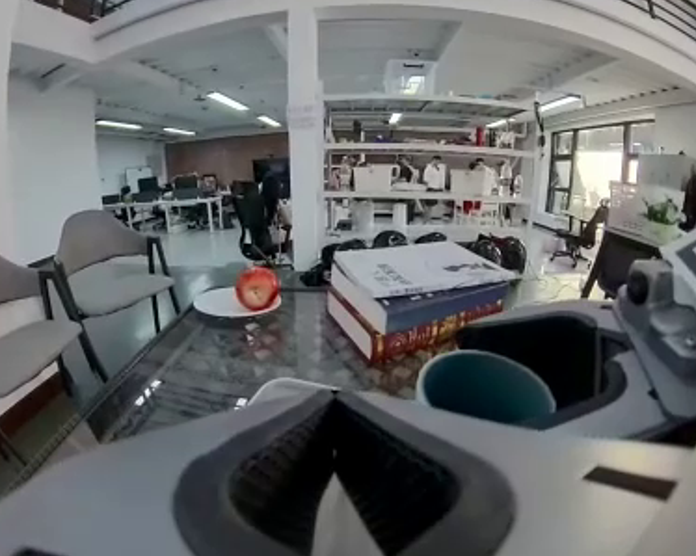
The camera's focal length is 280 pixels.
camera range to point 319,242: 247 cm.
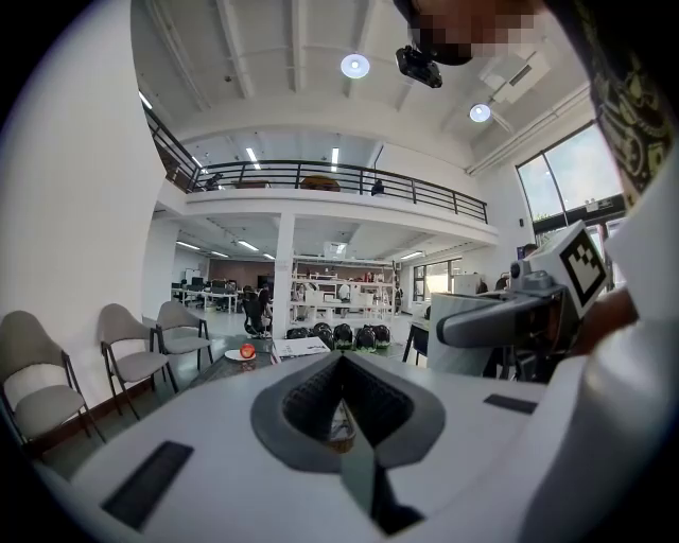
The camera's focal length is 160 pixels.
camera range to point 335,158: 508 cm.
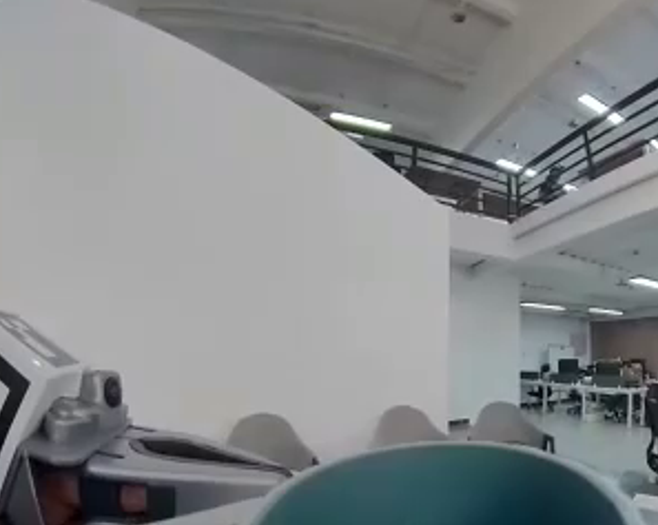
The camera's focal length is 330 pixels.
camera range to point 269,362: 167 cm.
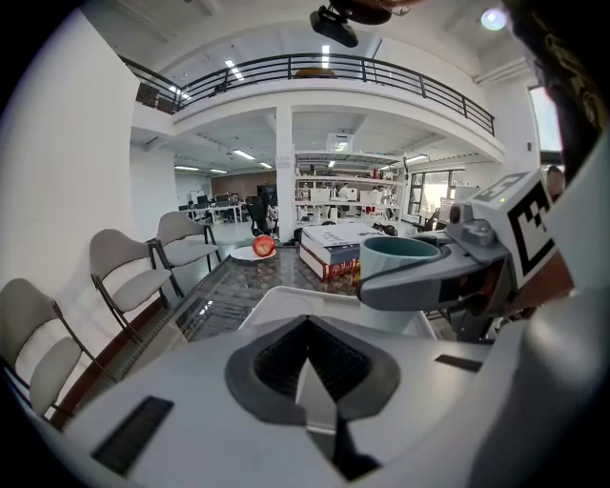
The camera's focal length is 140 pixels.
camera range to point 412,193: 582 cm.
